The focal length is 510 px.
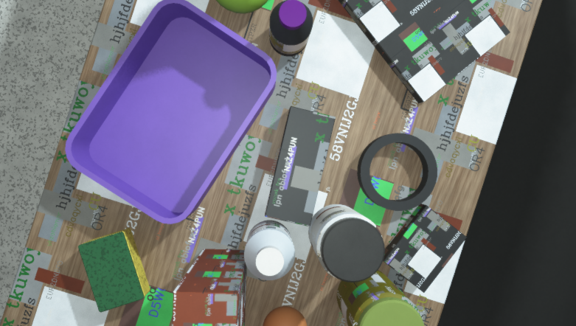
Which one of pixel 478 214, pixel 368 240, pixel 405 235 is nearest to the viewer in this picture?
pixel 368 240

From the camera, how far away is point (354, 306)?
21.95 inches

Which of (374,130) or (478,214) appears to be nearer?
(374,130)

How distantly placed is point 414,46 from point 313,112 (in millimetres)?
159

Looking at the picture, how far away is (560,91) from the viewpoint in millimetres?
1002

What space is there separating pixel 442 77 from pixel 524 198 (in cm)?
48.2

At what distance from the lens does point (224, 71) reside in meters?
0.660

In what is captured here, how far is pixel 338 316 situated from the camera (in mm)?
672

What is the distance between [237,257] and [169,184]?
0.133 m

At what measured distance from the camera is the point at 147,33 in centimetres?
60.7

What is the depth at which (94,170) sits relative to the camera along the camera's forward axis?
2.014 feet

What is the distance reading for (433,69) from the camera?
65.2 cm

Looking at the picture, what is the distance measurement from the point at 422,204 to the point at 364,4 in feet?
0.881

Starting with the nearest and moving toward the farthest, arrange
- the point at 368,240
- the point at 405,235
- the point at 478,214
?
the point at 368,240 < the point at 405,235 < the point at 478,214

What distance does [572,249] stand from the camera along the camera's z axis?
2.664 ft

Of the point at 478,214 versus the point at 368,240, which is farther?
the point at 478,214

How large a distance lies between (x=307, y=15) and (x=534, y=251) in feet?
2.077

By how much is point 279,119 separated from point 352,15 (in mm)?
164

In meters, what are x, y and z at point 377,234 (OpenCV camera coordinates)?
(0.094, 0.075, 0.532)

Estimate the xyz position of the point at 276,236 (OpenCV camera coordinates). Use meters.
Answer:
(-0.013, 0.082, 0.572)

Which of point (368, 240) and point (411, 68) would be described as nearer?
point (368, 240)

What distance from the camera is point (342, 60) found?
66.9cm

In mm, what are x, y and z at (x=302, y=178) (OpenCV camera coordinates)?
(17, 20, 628)
